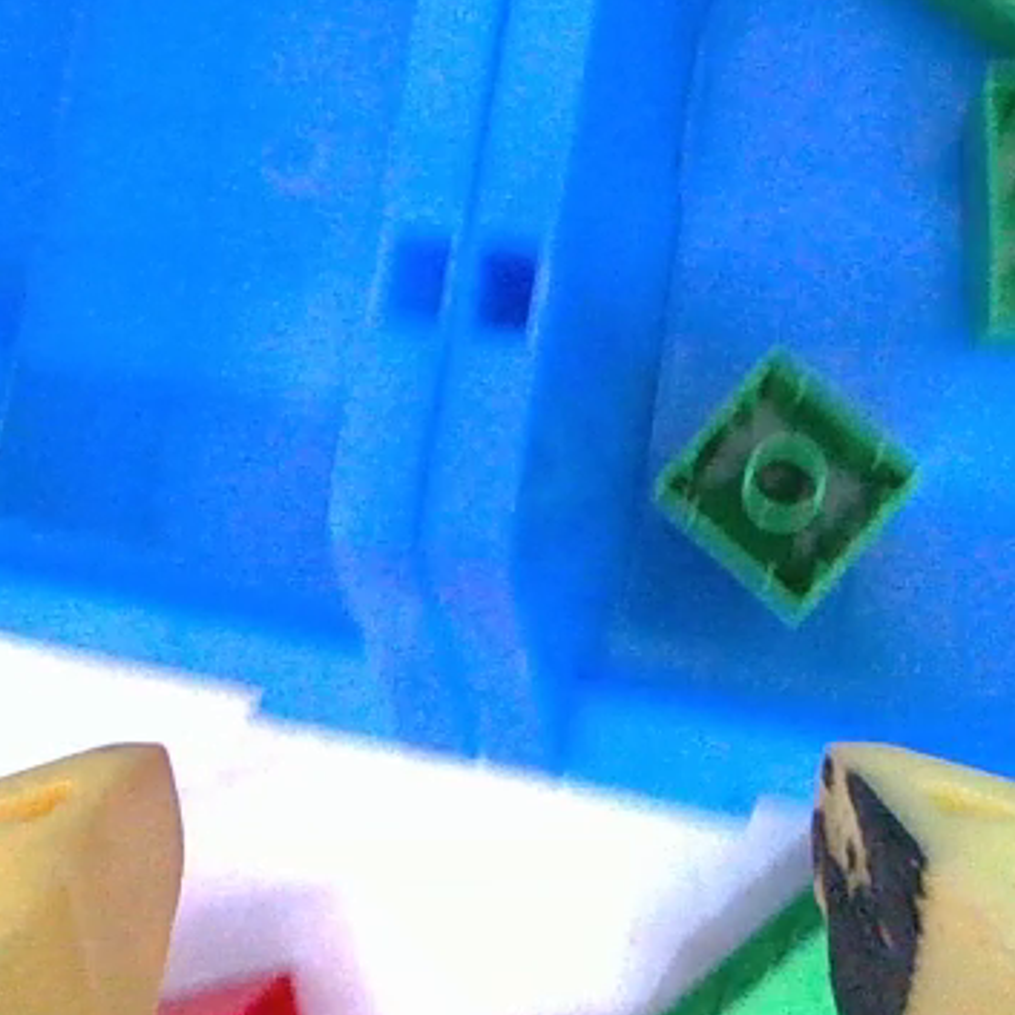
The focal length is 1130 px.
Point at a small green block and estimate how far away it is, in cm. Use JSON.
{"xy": [783, 487], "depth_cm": 18.9}
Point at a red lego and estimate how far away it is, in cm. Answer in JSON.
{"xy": [234, 1013], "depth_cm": 21.6}
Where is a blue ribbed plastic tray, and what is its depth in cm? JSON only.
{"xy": [208, 156], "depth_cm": 26.8}
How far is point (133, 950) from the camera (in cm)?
8.3
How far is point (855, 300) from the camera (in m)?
0.227
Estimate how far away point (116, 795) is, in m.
0.080
